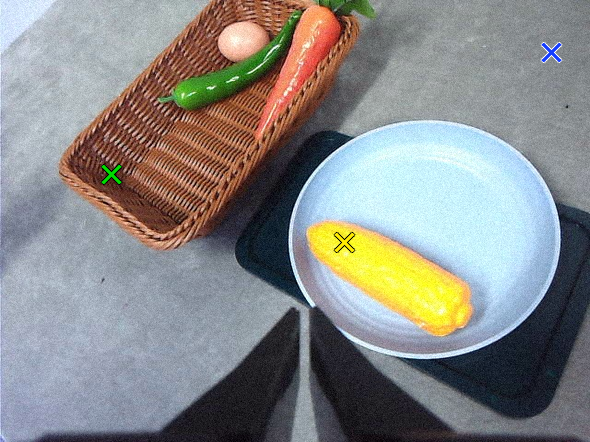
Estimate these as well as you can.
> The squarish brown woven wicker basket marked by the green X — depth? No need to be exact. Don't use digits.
Seventeen inches.
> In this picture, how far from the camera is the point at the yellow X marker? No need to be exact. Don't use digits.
Twelve inches.
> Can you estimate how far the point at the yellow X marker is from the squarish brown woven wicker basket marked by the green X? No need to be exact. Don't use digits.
Eleven inches.
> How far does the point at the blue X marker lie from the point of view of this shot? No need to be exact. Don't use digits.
Fifteen inches.
